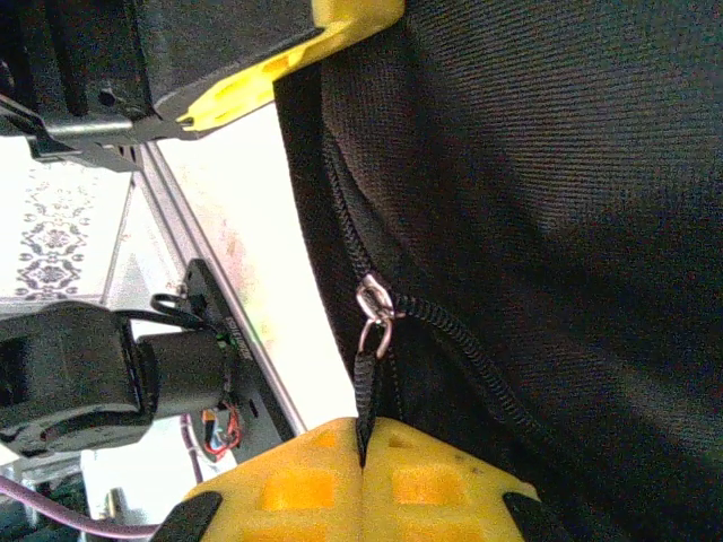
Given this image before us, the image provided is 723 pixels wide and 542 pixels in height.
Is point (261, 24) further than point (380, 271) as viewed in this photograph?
No

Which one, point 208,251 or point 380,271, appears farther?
point 208,251

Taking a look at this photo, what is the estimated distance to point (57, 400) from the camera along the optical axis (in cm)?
24.3

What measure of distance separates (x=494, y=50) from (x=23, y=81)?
105 millimetres

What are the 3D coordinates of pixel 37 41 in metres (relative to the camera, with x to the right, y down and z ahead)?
(-0.058, -0.042, 0.079)

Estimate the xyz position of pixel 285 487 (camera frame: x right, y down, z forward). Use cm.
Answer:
(-1.2, 3.4, 7.1)

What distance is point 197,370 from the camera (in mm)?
319

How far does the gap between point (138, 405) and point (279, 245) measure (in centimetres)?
13.7

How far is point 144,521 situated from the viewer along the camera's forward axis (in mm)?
525

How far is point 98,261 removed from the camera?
0.601 metres

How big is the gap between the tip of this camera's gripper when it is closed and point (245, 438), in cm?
27.0

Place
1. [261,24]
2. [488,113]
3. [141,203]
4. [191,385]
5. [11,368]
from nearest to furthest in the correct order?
[261,24] < [488,113] < [11,368] < [191,385] < [141,203]

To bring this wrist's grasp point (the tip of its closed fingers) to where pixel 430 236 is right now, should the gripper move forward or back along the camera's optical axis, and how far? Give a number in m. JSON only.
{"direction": "forward", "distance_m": 0.042}

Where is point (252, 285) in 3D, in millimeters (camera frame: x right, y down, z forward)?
(-83, 7, 338)

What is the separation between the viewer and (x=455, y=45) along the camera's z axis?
0.387ft

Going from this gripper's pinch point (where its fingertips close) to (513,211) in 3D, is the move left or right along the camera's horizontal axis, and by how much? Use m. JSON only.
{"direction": "right", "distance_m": 0.042}

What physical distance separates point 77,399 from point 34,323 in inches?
2.12

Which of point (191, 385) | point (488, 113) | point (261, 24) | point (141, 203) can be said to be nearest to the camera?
point (261, 24)

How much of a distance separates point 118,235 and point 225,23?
1.890 ft

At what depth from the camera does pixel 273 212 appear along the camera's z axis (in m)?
0.316

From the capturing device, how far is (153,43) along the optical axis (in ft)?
0.272

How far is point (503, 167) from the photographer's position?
0.123 m

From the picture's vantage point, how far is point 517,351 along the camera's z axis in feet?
0.439

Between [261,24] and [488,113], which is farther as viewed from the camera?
[488,113]

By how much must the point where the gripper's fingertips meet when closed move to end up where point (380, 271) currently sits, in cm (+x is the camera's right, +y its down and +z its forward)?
(0.5, -3.7, 3.2)

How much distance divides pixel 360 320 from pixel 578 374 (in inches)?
2.55
